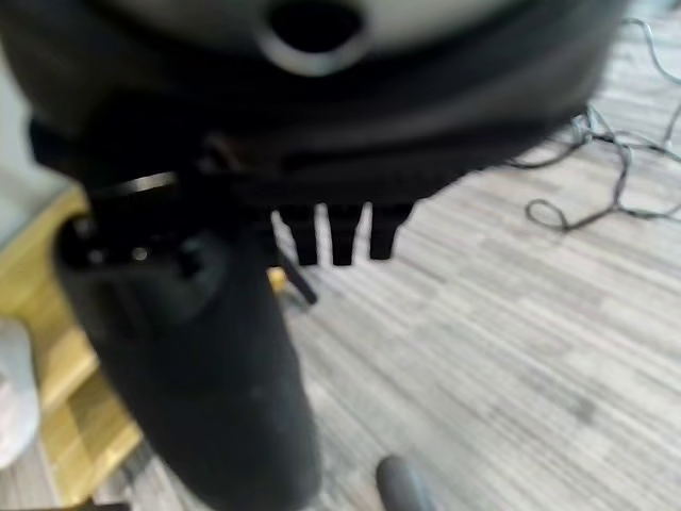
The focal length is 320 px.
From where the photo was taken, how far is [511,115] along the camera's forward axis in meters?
0.056

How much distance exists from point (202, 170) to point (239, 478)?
86mm

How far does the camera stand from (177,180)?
0.061 metres

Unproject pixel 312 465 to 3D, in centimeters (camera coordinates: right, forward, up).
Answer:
(-1.0, 11.3, -7.1)

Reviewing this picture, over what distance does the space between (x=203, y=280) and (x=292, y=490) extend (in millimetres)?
85

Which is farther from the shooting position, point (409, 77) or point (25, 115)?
point (25, 115)

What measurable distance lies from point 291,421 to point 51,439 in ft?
2.373

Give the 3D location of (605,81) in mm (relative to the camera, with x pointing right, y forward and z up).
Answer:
(575, 683, 396)

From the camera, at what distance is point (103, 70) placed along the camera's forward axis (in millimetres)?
45

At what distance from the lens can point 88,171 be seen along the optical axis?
57mm

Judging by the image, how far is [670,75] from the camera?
0.637m

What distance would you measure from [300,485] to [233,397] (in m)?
0.056

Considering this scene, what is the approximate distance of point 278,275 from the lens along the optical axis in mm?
594

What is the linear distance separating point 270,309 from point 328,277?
612 millimetres

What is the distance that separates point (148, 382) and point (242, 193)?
46 mm

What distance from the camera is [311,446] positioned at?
0.109 m

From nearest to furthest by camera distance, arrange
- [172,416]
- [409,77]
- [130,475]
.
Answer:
[409,77]
[172,416]
[130,475]

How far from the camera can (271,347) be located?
82 millimetres

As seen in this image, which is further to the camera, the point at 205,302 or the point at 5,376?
the point at 5,376

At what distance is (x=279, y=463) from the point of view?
0.097 metres

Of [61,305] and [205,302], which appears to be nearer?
[205,302]

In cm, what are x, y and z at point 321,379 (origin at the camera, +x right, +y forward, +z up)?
(-3.2, 58.6, -20.9)

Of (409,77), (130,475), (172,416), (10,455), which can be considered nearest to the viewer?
(409,77)
